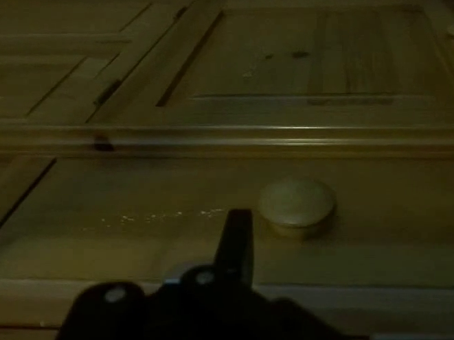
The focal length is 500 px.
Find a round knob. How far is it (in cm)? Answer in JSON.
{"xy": [298, 204], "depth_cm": 29.3}
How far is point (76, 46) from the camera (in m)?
0.601
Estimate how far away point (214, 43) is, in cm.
59.6
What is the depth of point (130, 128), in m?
0.396
